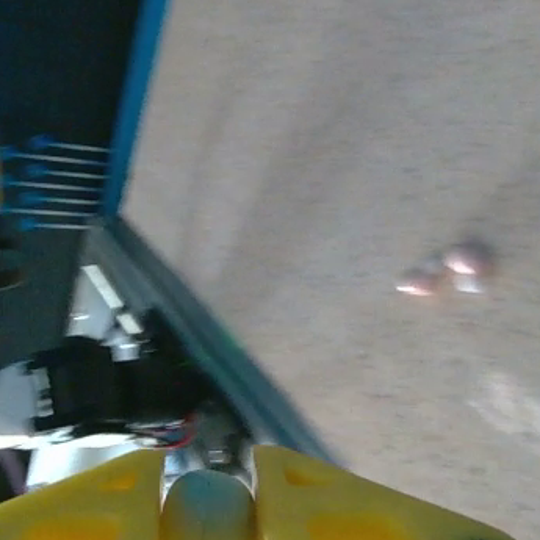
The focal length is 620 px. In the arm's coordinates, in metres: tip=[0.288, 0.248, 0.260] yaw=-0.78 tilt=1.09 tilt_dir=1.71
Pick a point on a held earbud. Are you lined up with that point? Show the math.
Held earbud: pixel (208, 539)
Spot straight below the gripper: (208, 478)
Gap right in the picture: about 0.011 m
Gap up in the picture: about -0.005 m
Picture right, in the arm's axes = (cos(yaw), sin(yaw)) = (cos(-0.78), sin(-0.78)) = (0.711, -0.703)
Picture up, in the arm's axes = (-sin(yaw), cos(yaw)) = (0.703, 0.711)
Move = gap right * picture right + gap up * picture up = 0.011 * (0.711, -0.703) + (-0.005) * (0.703, 0.711) = (0.004, -0.011) m
Goal = tip + move = (0.288, 0.248) + (0.004, -0.011) = (0.292, 0.237) m
Length of the move = sqrt(0.004^2 + (-0.011)^2) = 0.012 m
Lined up (within 0.02 m)? 0.012 < 0.02, so yes
